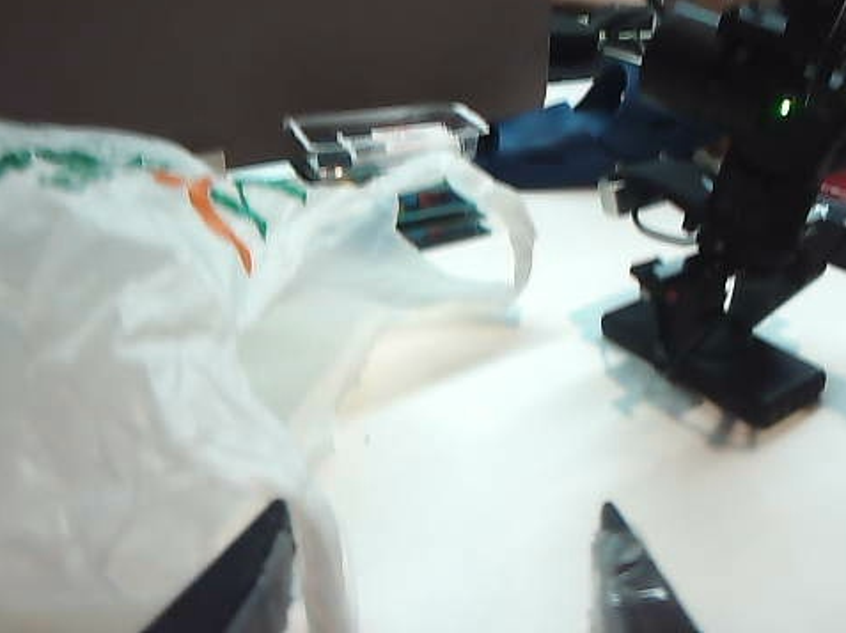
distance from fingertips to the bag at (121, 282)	289 millimeters
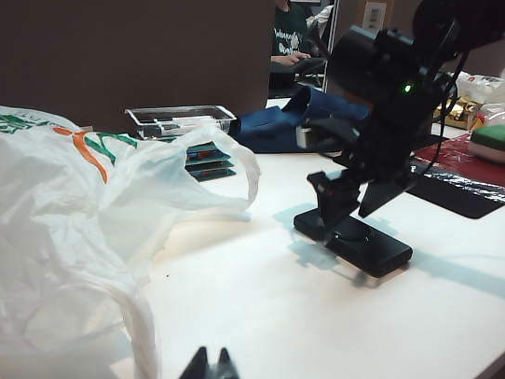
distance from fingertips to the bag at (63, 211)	251 millimeters
